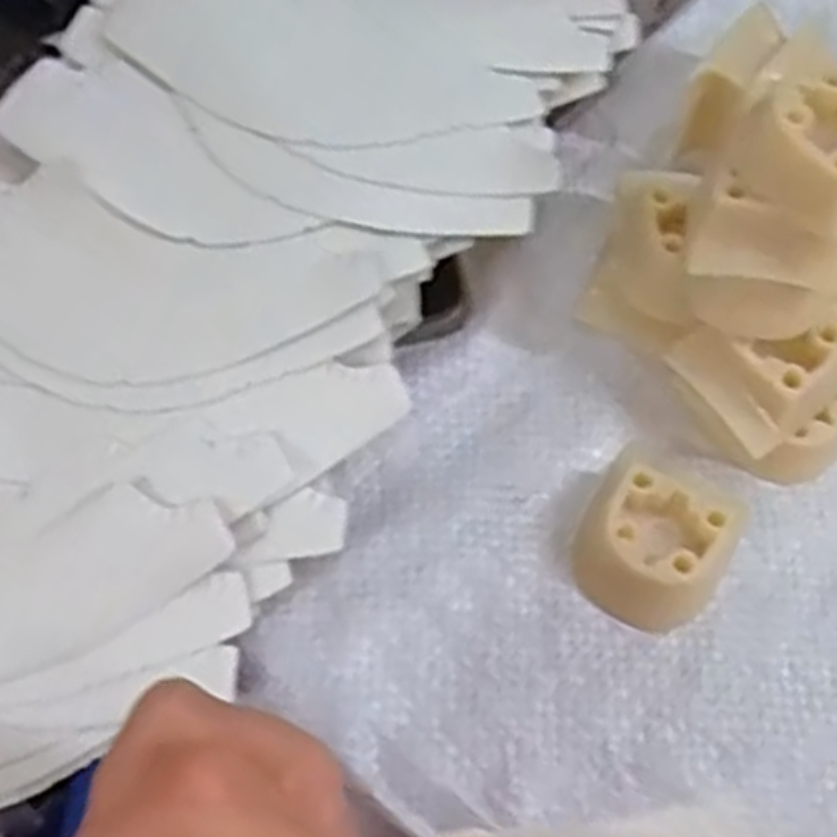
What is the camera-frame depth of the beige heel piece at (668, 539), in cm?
28.6
